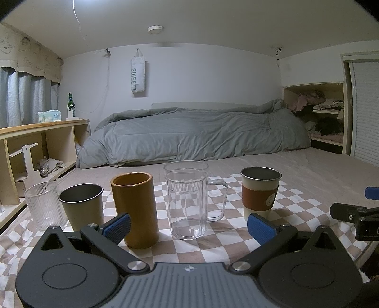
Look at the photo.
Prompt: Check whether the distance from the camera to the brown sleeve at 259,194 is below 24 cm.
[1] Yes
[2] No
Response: [2]

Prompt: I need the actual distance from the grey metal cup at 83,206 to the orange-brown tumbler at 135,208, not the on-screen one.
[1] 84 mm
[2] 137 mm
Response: [1]

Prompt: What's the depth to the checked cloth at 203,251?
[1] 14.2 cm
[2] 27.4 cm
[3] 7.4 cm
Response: [2]

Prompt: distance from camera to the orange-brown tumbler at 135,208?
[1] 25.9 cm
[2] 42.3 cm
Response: [1]

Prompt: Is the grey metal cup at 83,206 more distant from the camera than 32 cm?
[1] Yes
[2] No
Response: [2]

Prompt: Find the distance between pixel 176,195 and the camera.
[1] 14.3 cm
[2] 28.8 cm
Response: [2]

